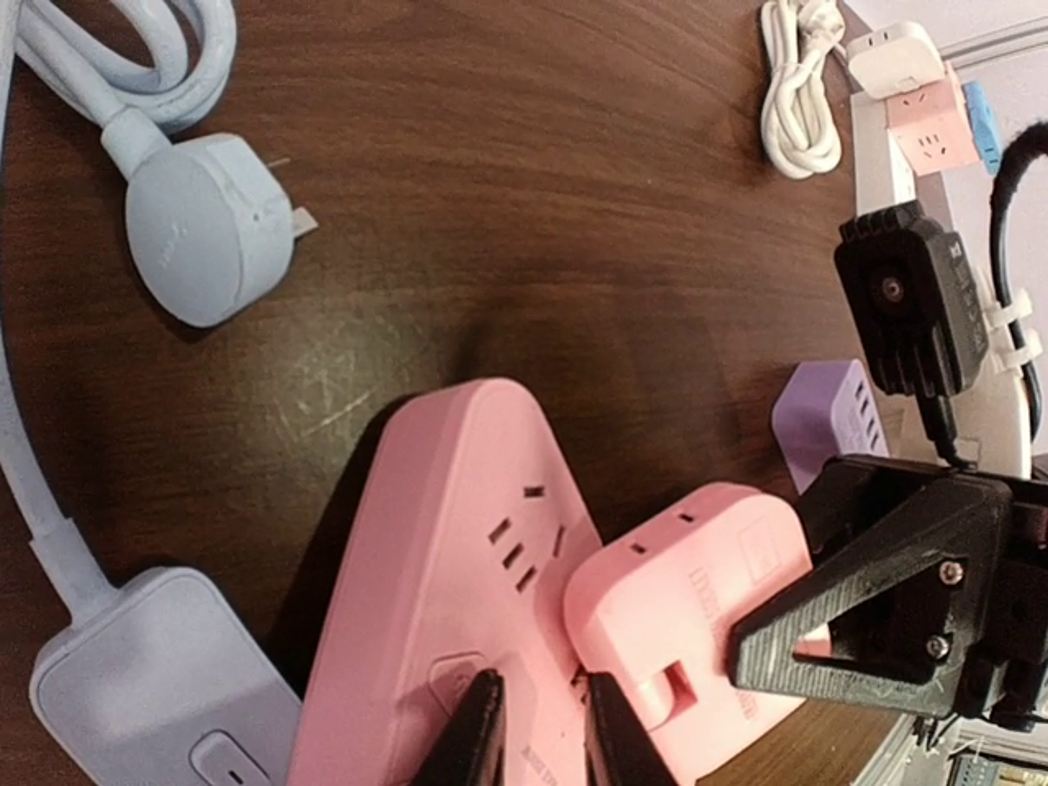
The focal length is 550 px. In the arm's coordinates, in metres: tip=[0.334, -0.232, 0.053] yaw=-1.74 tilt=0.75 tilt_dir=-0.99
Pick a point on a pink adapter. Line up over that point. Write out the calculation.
Pink adapter: pixel (470, 536)
Going straight down, the gripper lands at: (507, 671)
Error right in the image ≈ -0.008 m
Error up in the image ≈ 0.030 m
Image right, in the arm's axes = (cos(yaw), sin(yaw)) = (cos(-1.74), sin(-1.74)) = (-0.168, -0.986)
Image up, in the arm's axes = (-sin(yaw), cos(yaw)) = (0.986, -0.168)
Move = error right · image right + error up · image up = -0.008 · (-0.168, -0.986) + 0.030 · (0.986, -0.168) = (0.031, 0.003) m
Target = tip + move = (0.334, -0.232) + (0.031, 0.003) = (0.365, -0.229) m
Length of the move = √(0.031² + 0.003²) = 0.031 m
Lined up already (within 0.02 m)? 0.031 ≥ 0.02, so no
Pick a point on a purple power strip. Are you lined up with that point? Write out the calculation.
Purple power strip: pixel (824, 416)
Going straight down, the gripper lands at: (507, 671)
Error right in the image ≈ 0.165 m
Error up in the image ≈ 0.057 m
Image right, in the arm's axes = (cos(yaw), sin(yaw)) = (cos(-1.74), sin(-1.74)) = (-0.168, -0.986)
Image up, in the arm's axes = (-sin(yaw), cos(yaw)) = (0.986, -0.168)
Move = error right · image right + error up · image up = 0.165 · (-0.168, -0.986) + 0.057 · (0.986, -0.168) = (0.028, -0.172) m
Target = tip + move = (0.334, -0.232) + (0.028, -0.172) = (0.362, -0.404) m
Length of the move = √(0.028² + (-0.172)²) = 0.174 m
Lined up (within 0.02 m)? 0.174 ≥ 0.02, so no
